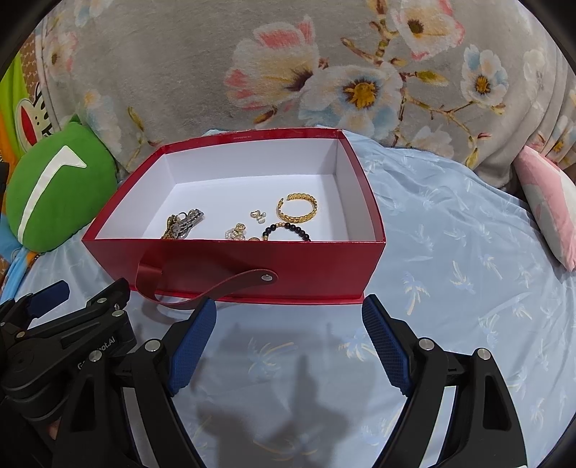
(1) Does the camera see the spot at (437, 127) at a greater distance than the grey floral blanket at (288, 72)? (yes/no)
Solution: Yes
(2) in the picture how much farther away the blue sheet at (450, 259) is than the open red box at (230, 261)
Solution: 3.1 inches
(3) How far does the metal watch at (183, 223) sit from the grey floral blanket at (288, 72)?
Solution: 12.5 inches
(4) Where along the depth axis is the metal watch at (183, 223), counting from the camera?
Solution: 11.5 inches
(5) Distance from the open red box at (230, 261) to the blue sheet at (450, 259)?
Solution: 11.4 inches
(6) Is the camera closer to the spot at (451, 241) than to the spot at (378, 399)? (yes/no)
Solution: No
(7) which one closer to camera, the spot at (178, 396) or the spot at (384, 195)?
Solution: The spot at (178, 396)
